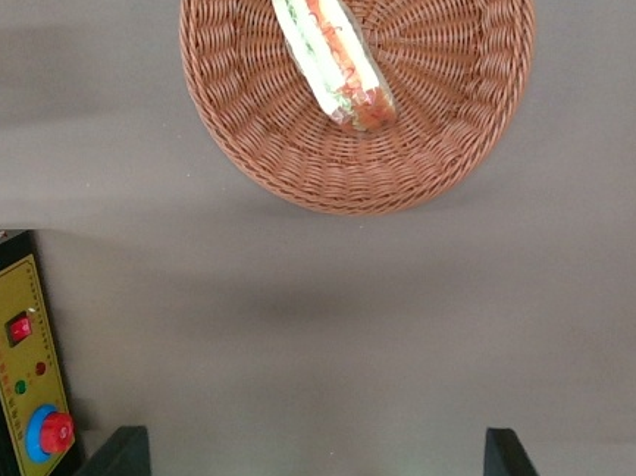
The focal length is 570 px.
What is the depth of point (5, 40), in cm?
52.9
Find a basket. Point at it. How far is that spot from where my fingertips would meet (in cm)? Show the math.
Where the fingertips would meet: at (321, 437), depth ≈ 16.3 cm
Basket: at (448, 115), depth ≈ 52.4 cm
Ahead = object depth - fingertip depth = 52.4 - 16.3 = 36.1 cm
Right of the fingertips ≈ 9.0 cm
Down from the fingertips ≈ -18.0 cm
Straight-line distance = sqrt(ahead^2 + right^2 + down^2) = sqrt(36.1^2 + 9.0^2 + (-18.0)^2) = 41.3 cm
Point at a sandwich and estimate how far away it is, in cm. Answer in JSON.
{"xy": [332, 49], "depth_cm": 43.0}
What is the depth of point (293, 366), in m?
0.64
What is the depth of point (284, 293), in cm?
60.6
